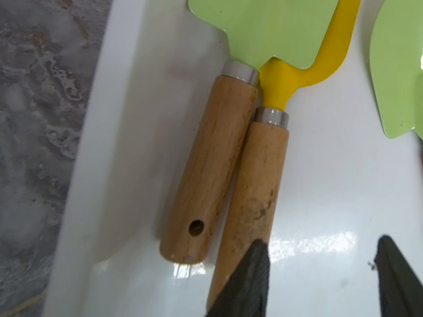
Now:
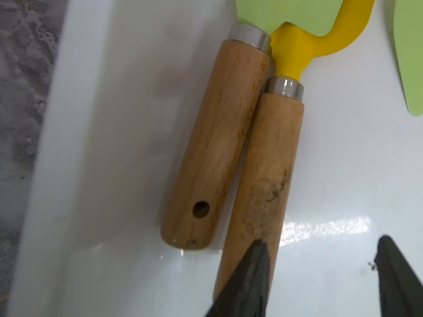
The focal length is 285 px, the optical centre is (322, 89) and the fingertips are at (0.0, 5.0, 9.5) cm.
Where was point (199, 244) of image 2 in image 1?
[195, 259]
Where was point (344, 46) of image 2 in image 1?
[325, 77]
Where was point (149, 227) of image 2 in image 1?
[147, 244]
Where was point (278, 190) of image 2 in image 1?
[265, 209]
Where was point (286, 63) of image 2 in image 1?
[273, 94]
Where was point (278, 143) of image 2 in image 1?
[265, 167]
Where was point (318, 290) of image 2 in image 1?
[305, 300]
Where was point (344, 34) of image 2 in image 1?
[325, 66]
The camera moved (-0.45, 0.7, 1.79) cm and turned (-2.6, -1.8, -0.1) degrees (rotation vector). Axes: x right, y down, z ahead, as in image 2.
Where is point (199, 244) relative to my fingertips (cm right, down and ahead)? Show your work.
In image 1: (195, 259)
Lens distortion: small
Without the rotation = (195, 259) rotated by (2.6, 1.8, 0.1) degrees = (208, 240)
Disparity in x = 208 - 199 = 9 px, too small to triangulate
Depth by eye: about 11.2 cm
Right of the camera: about -4.8 cm
Down from the camera: about 5.7 cm
From the fingertips = (right, down, depth) - fingertips = (-4.8, 5.7, 11.2) - (0.0, 5.0, 9.5) = (-4.8, 0.7, 1.7) cm
Between the fingers? maybe
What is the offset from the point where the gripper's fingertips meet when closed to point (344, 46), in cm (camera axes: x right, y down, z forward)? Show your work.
In image 1: (325, 77)
Lens distortion: small, but non-square pixels can throw off triangulation
Depth by eye: about 14.4 cm
Right of the camera: about 1.1 cm
Down from the camera: about -2.0 cm
From the fingertips = (right, down, depth) - fingertips = (1.1, -2.0, 14.4) - (0.0, 5.0, 9.5) = (1.1, -7.0, 4.9) cm
Between the fingers? no
